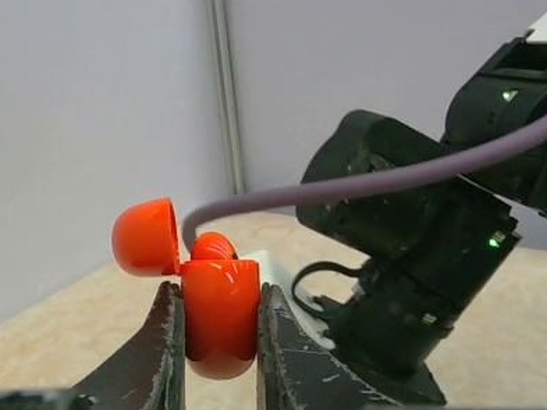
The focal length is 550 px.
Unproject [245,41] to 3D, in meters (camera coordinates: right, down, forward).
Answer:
(-0.051, -0.294, 0.986)

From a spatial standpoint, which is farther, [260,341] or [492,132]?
[492,132]

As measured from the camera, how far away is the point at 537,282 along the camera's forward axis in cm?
68.6

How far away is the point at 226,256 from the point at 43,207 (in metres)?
0.67

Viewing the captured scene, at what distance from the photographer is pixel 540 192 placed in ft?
0.92

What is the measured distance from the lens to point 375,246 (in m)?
0.29

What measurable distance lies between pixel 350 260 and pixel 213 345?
67.2 cm

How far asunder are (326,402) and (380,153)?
210mm

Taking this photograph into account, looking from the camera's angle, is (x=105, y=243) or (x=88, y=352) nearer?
(x=88, y=352)

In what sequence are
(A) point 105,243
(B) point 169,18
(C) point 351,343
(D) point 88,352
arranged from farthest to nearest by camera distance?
(B) point 169,18 > (A) point 105,243 > (D) point 88,352 > (C) point 351,343

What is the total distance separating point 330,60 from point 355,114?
25.81 inches

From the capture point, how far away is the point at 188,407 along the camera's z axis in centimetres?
51.4

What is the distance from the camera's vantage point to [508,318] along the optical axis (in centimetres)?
61.8

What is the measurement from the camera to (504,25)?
2.508 feet

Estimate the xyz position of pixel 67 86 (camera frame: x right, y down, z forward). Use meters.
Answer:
(-0.289, -0.166, 0.745)

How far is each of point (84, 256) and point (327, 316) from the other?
564 millimetres

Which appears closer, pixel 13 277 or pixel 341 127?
pixel 341 127

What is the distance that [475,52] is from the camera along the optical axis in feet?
2.61

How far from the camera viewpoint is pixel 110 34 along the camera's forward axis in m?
0.80

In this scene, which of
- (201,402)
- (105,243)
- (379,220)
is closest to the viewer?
(379,220)

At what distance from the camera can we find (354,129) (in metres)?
0.28

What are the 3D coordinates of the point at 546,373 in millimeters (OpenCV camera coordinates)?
(256, 159, 527)

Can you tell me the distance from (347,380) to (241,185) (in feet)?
3.31
